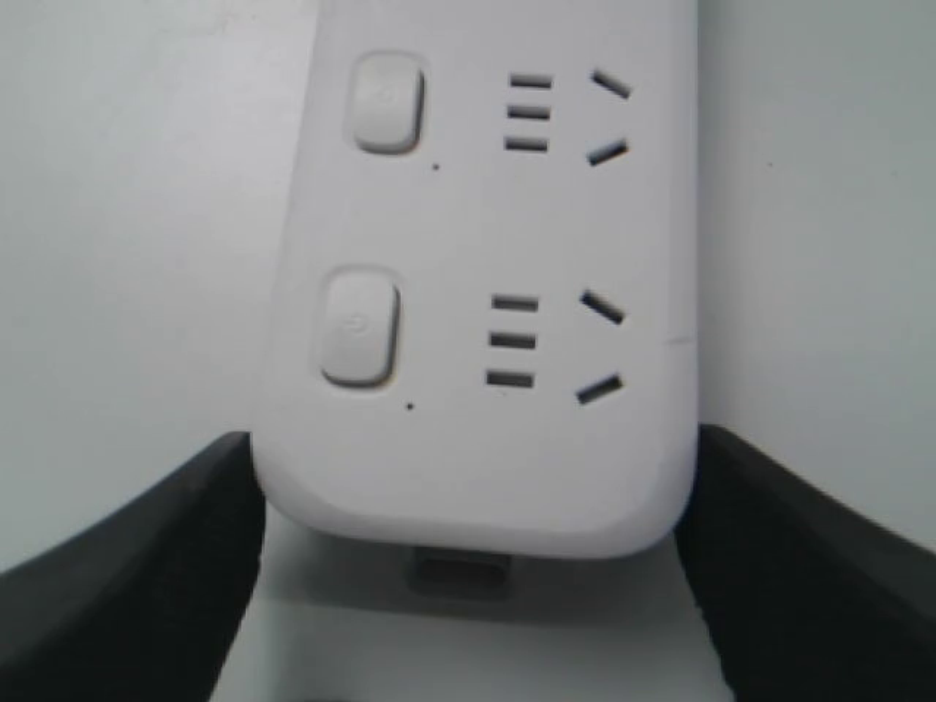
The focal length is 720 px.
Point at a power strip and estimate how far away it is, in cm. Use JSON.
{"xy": [478, 373], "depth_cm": 10.6}
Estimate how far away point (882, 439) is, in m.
0.141
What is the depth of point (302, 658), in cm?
13.0
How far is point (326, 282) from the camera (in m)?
0.108
